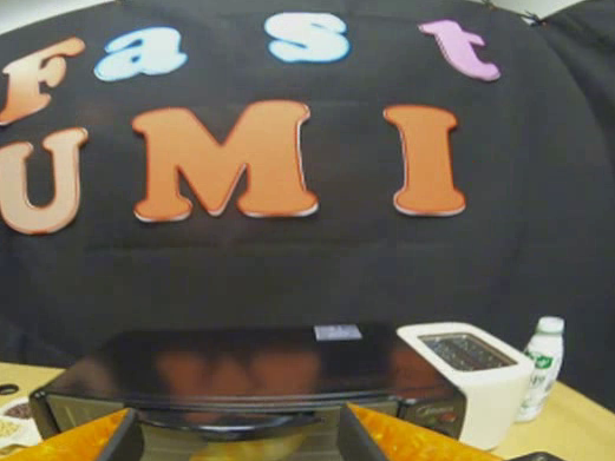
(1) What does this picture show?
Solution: It shows a dark oven-like appliance, a white device and a white bottle on a light tabletop, in front of a black backdrop with colourful letters spelling "Fast UMI".
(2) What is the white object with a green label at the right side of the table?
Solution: It is a bottle.
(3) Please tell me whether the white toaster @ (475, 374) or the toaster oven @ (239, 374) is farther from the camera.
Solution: The white toaster is the more distant one.
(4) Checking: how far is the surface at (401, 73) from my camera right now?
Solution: Maybe 0.77 m.
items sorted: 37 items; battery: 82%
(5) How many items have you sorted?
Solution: 37 items
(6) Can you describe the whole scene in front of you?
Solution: A black cloth backdrop carries large letters in orange, pale blue and pink that read "Fast UMI". Below it, a dark, glossy appliance sits on a light-coloured table, with a boxy white device and a white bottle to its right. Your two gripper fingers, with orange surfaces, reach in from the bottom edge.
